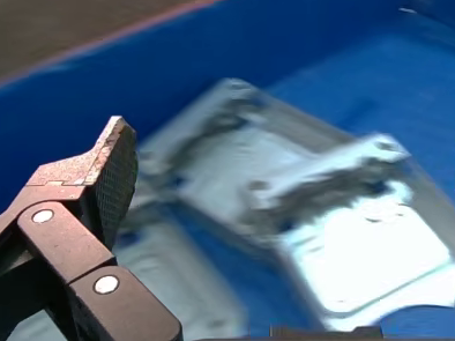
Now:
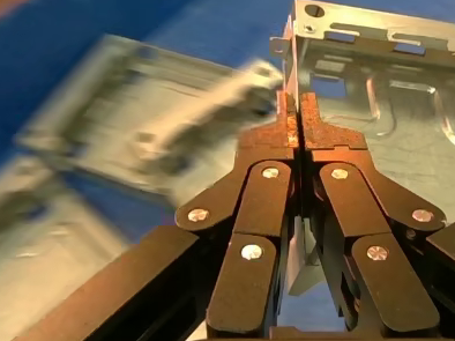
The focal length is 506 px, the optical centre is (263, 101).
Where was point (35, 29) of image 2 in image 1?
[167, 52]
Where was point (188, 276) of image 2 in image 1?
on the gripper
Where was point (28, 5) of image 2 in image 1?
[169, 27]
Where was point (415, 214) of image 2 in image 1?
on the gripper
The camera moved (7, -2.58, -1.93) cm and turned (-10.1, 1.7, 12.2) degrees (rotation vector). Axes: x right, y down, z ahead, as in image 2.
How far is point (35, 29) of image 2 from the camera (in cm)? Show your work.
Match in image 1: (167, 52)
Lens distortion: small
Corrected for the turn = (167, 52) rotated by (10.1, -1.7, -12.2) degrees = (130, -16)
Shift in x = 130 - 35 = 95 px
Pixels from centre = 130 - 263 = -133 px
Depth = (focal length * move right - pixels from centre * move ahead) / shift = (506 * 7 - (-133) * (-1.93)) / 95 = (3542 - 256.69) / 95 = 3285.31 / 95 = 34.6 cm
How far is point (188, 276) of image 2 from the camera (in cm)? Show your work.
Match in image 1: it moves with the camera, so can't triangulate
Estimated depth: about 9.2 cm
